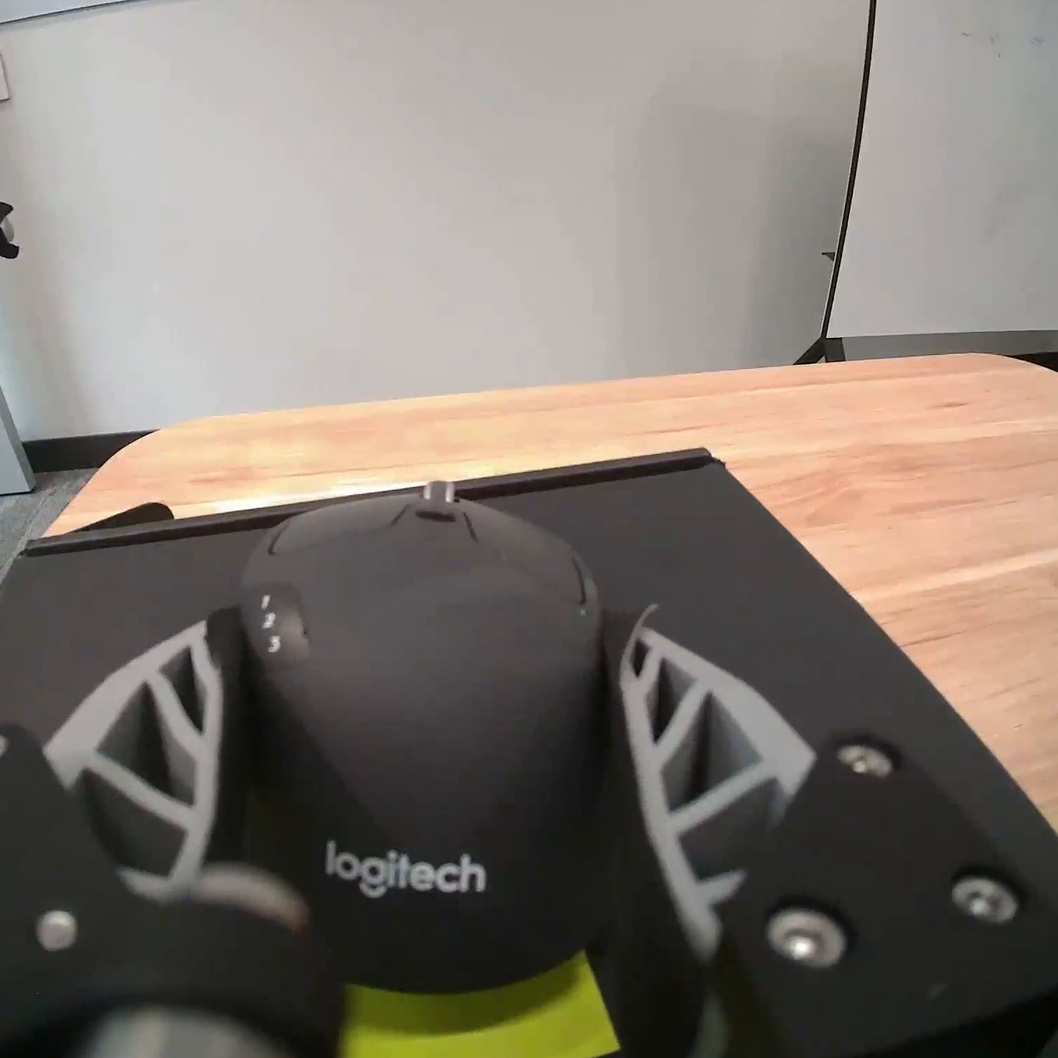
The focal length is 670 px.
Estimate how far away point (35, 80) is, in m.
1.495
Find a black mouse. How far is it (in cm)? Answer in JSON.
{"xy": [421, 634], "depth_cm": 9.4}
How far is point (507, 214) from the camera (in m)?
1.749
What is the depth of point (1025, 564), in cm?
36.4
